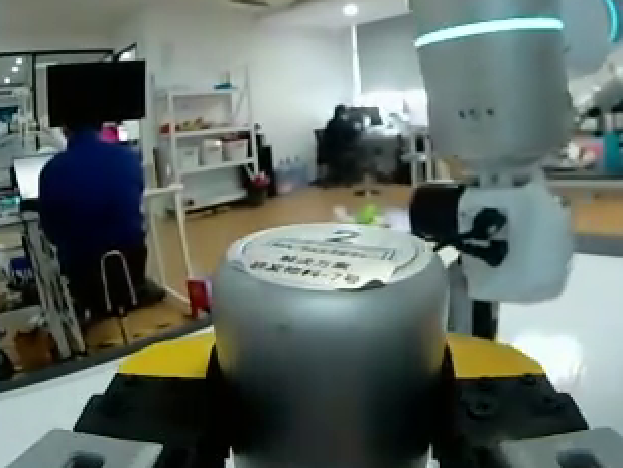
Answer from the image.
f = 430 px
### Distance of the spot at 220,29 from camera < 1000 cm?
yes

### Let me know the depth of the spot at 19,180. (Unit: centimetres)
176.8 cm

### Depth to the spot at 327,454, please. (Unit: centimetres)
7.9 cm

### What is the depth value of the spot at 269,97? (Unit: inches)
218.4 in

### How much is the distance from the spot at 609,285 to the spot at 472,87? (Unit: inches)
19.8 in

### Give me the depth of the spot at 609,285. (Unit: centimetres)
52.7 cm

